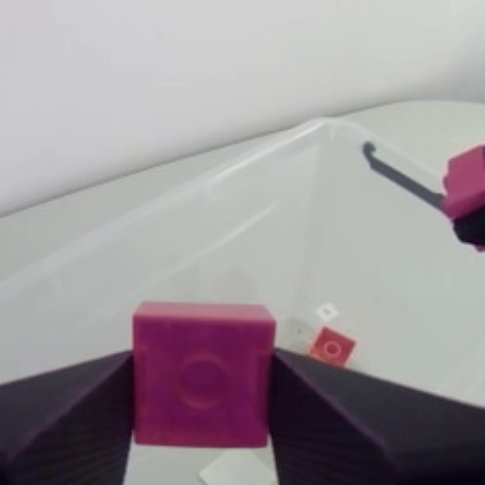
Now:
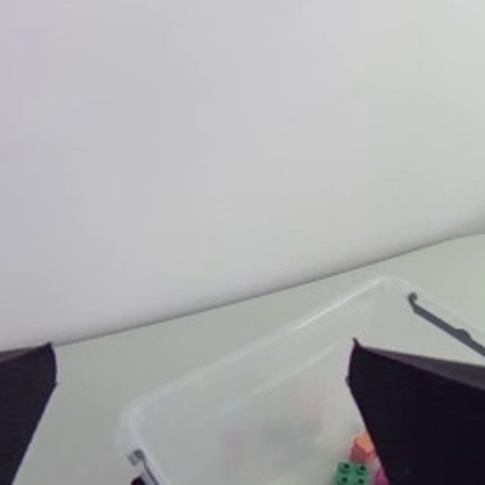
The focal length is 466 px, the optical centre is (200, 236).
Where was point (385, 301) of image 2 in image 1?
[331, 150]
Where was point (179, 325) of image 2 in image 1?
[74, 203]
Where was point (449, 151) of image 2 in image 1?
[397, 2]
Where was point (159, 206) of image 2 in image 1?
[36, 54]
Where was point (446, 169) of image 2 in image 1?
[394, 23]
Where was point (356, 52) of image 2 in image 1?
out of view
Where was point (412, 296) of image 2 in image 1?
[368, 147]
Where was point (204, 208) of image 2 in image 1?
[94, 54]
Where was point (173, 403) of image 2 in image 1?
[13, 309]
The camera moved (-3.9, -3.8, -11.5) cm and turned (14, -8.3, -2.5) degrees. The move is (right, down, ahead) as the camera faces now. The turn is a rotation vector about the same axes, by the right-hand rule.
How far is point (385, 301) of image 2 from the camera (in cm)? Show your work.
In image 1: (331, 150)
Lens distortion: too large to triangulate
Estimated depth ≈ 40.5 cm
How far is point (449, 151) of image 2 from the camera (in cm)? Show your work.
In image 1: (397, 2)
Lens distortion: too large to triangulate
Estimated depth ≈ 70.7 cm
